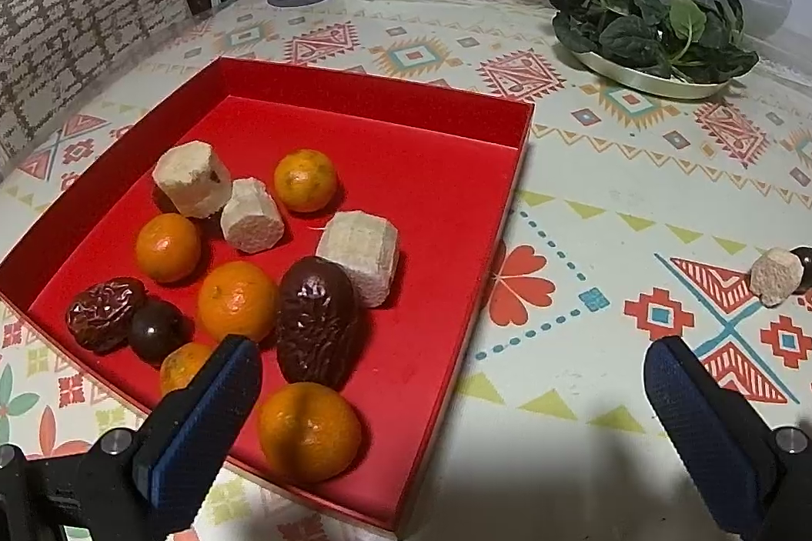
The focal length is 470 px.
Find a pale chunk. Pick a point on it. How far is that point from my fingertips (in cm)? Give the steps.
Where the fingertips would meet: pixel (453, 326), depth ≈ 13.1 cm
Pale chunk: pixel (359, 240), depth ≈ 19.2 cm
Ahead = object depth - fingertip depth = 19.2 - 13.1 = 6.1 cm
Right of the fingertips ≈ -3.9 cm
Down from the fingertips ≈ -1.9 cm
Straight-line distance = sqrt(ahead^2 + right^2 + down^2) = sqrt(6.1^2 + (-3.9)^2 + (-1.9)^2) = 7.5 cm
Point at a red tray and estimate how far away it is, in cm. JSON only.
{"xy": [423, 157], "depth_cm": 28.3}
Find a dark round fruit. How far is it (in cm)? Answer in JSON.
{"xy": [158, 327], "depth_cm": 16.3}
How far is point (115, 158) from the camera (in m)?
0.233
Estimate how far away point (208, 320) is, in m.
0.166
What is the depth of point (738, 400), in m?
0.076
